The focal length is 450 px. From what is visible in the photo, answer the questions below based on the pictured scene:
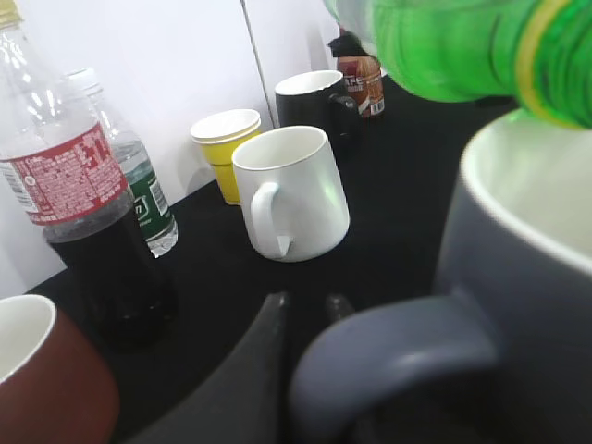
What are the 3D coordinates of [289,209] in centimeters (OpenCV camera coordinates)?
(-0.4, 0.2, 33.2)

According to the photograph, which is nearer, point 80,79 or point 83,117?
point 83,117

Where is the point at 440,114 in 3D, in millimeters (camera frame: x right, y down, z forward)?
(172, -110, 543)

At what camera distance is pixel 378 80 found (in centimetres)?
58.5

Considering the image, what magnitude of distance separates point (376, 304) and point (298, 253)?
0.078 m

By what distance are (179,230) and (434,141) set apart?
280 millimetres

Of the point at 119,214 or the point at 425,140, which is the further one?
the point at 425,140

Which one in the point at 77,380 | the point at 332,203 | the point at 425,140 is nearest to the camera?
the point at 77,380

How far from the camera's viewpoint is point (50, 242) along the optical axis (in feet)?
0.923

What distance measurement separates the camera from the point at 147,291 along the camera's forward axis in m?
0.313

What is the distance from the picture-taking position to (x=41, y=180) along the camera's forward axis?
0.836 ft

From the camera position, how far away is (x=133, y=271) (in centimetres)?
30.3

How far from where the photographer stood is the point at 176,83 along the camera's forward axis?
47.6 centimetres

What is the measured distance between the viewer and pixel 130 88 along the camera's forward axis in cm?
44.3

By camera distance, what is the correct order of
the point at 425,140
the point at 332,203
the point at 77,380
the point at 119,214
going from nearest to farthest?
the point at 77,380 < the point at 119,214 < the point at 332,203 < the point at 425,140

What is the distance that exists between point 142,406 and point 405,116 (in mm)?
435

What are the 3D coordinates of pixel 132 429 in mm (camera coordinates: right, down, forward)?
(-91, 125, 257)

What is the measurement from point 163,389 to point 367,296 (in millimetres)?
141

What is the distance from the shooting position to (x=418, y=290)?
30.1 cm

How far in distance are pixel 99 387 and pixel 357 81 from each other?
1.477 feet

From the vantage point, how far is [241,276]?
357mm

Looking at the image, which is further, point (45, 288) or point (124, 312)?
point (45, 288)

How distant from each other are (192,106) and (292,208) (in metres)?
0.228
